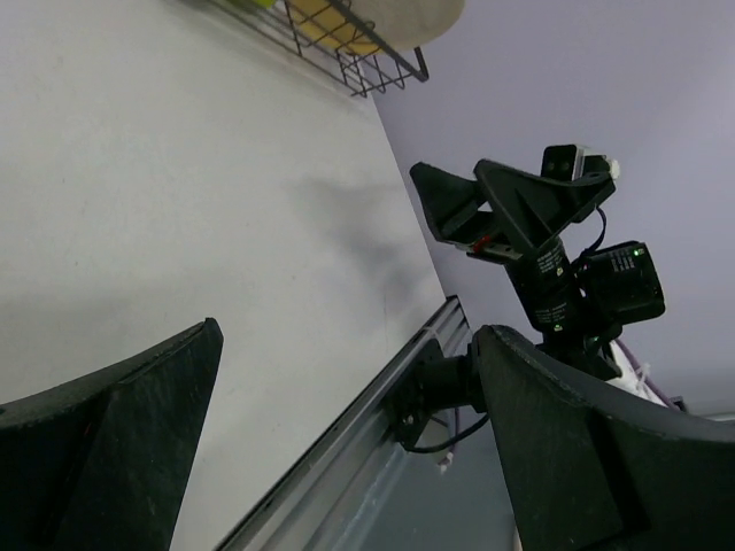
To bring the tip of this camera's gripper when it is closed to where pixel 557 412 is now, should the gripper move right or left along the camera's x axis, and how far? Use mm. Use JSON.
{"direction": "right", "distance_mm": 43}

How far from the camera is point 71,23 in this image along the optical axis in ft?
0.969

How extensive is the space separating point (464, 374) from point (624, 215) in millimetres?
392

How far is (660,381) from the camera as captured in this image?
0.734 meters

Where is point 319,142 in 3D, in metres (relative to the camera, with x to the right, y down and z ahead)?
(-0.056, -0.166, 0.550)

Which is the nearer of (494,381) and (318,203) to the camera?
(494,381)

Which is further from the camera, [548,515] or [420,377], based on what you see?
[420,377]

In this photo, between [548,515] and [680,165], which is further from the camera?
[680,165]

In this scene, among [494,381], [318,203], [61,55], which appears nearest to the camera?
[494,381]

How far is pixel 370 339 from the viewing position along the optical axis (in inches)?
20.59

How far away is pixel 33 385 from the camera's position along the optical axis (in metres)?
0.219

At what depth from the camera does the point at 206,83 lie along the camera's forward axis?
397 millimetres

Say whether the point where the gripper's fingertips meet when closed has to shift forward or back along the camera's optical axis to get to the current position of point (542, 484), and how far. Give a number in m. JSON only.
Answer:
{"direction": "back", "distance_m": 0.054}

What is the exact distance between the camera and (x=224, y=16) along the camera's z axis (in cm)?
44.8

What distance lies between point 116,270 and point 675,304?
2.524 feet

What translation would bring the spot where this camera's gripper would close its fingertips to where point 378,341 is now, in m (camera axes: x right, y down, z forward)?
(0.021, 0.058, 0.388)

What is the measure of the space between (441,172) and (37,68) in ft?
1.004

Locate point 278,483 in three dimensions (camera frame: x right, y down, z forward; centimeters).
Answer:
(-6.7, 15.7, 34.2)

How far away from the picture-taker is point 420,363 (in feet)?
1.944

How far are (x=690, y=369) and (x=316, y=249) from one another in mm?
646

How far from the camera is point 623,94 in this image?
661mm

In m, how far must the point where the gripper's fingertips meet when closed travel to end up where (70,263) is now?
0.193

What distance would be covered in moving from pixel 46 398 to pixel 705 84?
2.664 ft

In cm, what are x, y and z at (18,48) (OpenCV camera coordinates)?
(-20.3, -13.5, 26.1)

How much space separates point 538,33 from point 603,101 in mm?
145

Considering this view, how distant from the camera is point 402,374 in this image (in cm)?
54.9

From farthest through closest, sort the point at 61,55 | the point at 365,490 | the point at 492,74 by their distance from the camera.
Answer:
the point at 492,74, the point at 365,490, the point at 61,55
